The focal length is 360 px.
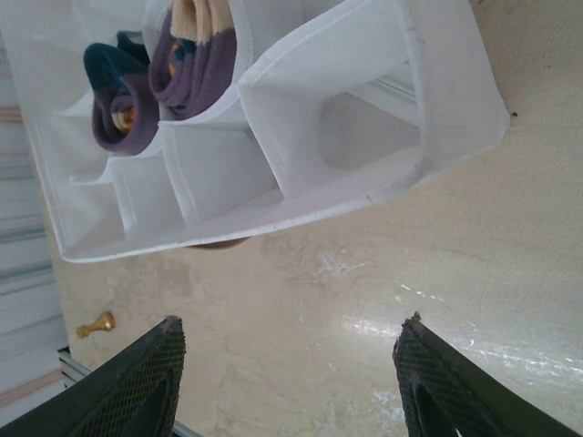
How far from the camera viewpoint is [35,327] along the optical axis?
696 mm

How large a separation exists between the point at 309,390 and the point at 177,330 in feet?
0.809

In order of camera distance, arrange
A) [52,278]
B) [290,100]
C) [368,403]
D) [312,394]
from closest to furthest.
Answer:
[290,100] < [368,403] < [312,394] < [52,278]

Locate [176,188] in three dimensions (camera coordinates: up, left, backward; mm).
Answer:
(17, 69, -219)

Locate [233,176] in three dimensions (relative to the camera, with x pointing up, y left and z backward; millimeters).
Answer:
(27, 38, -246)

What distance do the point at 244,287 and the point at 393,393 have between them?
0.498ft

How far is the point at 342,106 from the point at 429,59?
0.134 meters

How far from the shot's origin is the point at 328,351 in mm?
282

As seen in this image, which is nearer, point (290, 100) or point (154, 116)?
point (290, 100)

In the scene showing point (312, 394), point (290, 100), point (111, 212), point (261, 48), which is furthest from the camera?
point (111, 212)

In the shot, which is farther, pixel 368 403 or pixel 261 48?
pixel 368 403

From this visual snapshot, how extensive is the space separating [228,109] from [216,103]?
10 millimetres

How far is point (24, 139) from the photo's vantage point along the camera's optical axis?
2.225 ft

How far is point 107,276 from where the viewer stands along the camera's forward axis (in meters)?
0.518

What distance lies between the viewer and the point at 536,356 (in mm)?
191

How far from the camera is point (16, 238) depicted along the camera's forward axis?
67.1cm

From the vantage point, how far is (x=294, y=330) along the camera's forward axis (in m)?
0.300

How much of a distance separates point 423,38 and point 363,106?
125mm

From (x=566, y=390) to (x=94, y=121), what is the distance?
0.327 metres

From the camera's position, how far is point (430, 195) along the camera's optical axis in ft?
0.697

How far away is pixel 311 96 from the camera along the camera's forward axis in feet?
0.692

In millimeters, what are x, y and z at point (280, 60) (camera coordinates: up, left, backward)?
(72, 4, -165)

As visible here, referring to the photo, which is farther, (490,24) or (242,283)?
(242,283)
